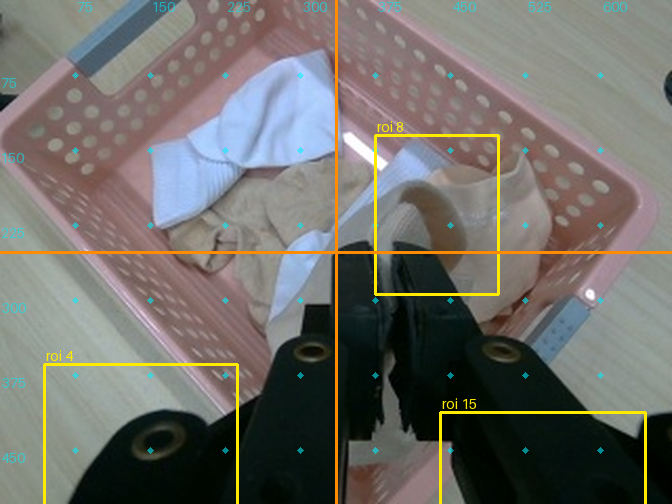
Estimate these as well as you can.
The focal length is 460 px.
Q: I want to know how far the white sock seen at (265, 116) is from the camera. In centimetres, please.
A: about 30.8 cm
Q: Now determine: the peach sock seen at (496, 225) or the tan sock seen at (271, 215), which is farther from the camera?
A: the tan sock
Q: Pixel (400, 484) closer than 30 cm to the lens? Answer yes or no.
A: yes
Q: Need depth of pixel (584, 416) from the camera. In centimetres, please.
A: about 5.6 cm
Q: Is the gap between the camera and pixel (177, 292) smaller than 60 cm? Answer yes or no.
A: yes
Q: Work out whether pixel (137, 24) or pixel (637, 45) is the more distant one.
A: pixel (637, 45)
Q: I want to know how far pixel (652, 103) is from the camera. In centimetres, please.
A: about 31.0 cm
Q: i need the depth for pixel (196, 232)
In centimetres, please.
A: about 29.9 cm
